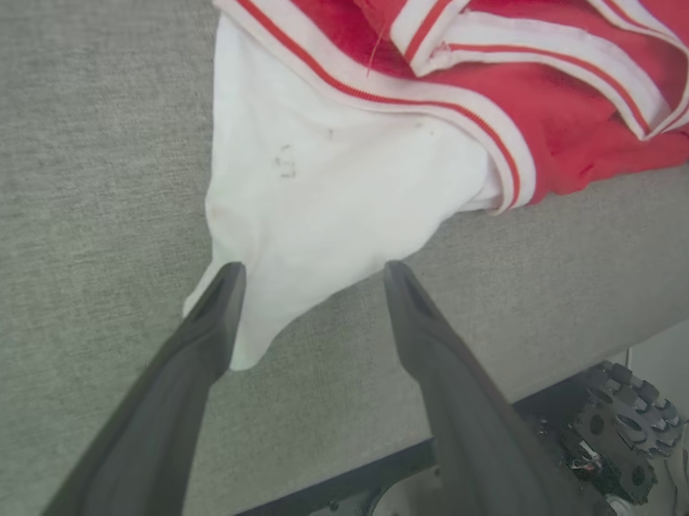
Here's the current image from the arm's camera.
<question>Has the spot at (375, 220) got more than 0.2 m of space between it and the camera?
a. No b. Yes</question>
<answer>a</answer>
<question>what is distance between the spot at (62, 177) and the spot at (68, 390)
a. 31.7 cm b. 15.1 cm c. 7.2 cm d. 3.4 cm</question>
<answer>c</answer>
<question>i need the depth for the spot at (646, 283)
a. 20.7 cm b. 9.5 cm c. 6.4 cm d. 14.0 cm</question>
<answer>a</answer>
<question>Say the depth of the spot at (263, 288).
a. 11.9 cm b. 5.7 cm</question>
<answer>a</answer>
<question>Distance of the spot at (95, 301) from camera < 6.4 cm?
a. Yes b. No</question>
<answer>b</answer>
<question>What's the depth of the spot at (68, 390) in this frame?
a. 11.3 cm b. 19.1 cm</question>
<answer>a</answer>
